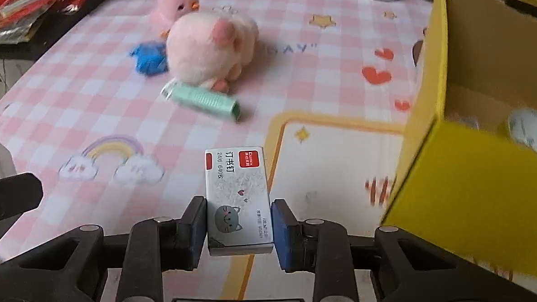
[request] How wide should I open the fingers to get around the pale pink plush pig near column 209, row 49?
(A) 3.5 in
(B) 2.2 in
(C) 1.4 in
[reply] (A) 3.5 in
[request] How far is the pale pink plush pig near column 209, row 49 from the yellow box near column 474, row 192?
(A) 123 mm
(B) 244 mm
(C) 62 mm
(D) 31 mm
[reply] (B) 244 mm
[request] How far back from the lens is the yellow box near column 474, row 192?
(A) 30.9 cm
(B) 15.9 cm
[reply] (B) 15.9 cm
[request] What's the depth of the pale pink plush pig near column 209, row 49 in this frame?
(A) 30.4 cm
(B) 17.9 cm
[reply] (A) 30.4 cm
